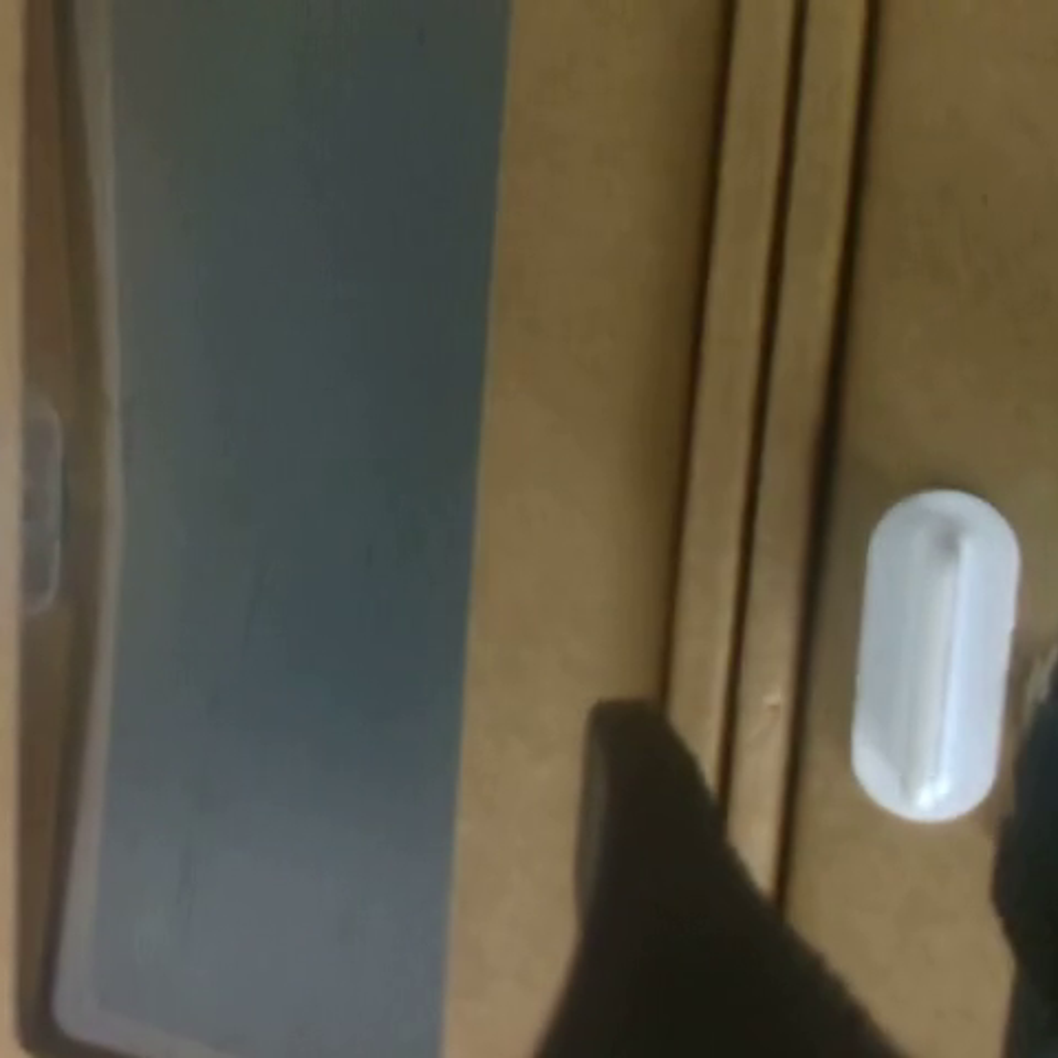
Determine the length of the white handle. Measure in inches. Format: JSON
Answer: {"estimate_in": 1.5}
